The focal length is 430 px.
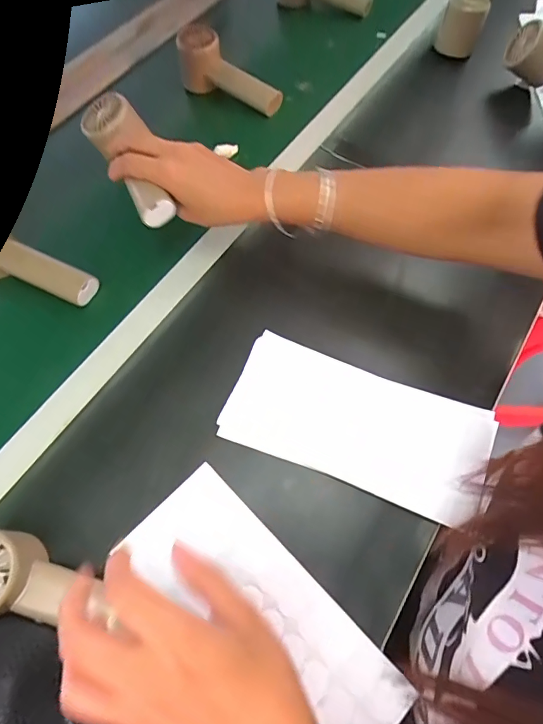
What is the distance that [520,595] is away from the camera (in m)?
0.227

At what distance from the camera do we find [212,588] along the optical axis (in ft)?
0.805

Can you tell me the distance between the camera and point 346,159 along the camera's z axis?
522 mm

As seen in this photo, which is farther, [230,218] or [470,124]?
[470,124]

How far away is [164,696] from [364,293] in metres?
0.383

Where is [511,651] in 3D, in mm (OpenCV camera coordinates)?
(117, 142, 209)

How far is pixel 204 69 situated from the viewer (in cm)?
56.5

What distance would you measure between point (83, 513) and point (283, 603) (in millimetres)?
174

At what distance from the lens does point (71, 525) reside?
34.1cm

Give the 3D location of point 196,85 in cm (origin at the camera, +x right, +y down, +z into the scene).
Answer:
(-10.3, -37.9, 58.6)

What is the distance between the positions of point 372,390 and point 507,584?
19.0 centimetres

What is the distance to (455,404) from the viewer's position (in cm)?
37.6

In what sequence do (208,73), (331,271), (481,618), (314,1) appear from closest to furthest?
(481,618) < (331,271) < (208,73) < (314,1)

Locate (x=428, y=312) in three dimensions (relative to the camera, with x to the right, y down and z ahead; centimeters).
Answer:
(16.6, -5.3, 45.3)

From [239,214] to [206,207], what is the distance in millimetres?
32

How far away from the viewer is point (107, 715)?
20.4cm

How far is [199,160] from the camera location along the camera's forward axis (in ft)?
1.257

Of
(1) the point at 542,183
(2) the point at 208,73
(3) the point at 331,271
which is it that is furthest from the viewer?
(2) the point at 208,73

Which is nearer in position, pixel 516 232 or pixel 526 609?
pixel 526 609

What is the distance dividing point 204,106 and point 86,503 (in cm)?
54.3

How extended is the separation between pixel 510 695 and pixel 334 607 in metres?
0.136

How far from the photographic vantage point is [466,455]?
37.5 centimetres

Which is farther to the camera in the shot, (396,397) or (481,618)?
(396,397)
